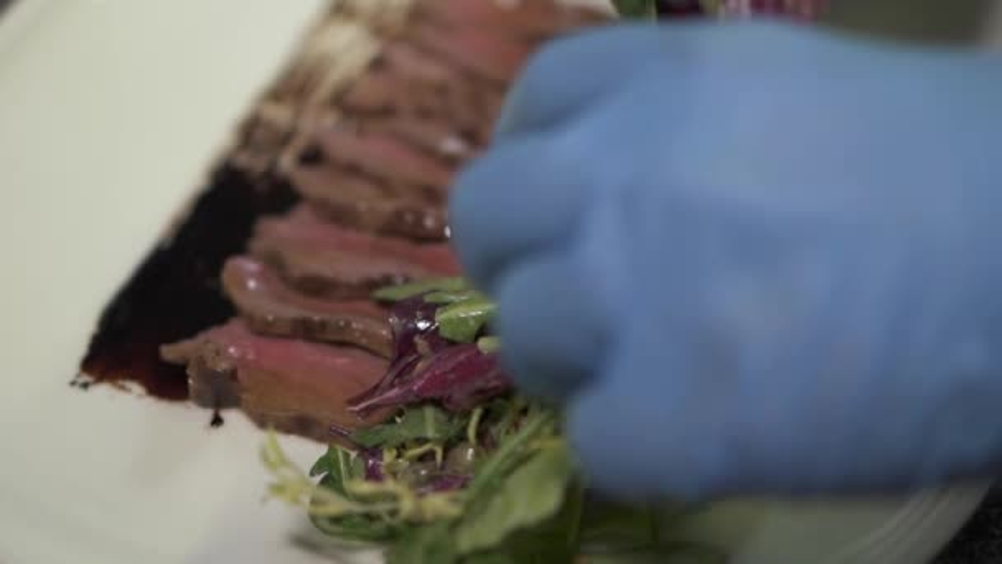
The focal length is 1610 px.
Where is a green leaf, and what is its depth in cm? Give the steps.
Location: (518, 500)
Opposite edges: (458, 549), (571, 459)
Size in pixels = sqrt((571 - 458)^2 + (549 - 459)^2) = 144 px
Actual size ≈ 2.9 cm
Depth = focal length * actual size / size in pixels = 1610 * 2.9 / 144 = 32.4 cm
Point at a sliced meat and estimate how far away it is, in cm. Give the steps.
Location: (277, 378)
Opposite edges: (160, 353), (389, 411)
Size in pixels = sqrt((389 - 160)^2 + (411 - 353)^2) = 236 px
Actual size ≈ 6.1 cm
Depth = focal length * actual size / size in pixels = 1610 * 6.1 / 236 = 41.6 cm
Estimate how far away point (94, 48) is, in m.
0.504
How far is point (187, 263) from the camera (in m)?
0.460
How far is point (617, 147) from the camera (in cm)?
25.7
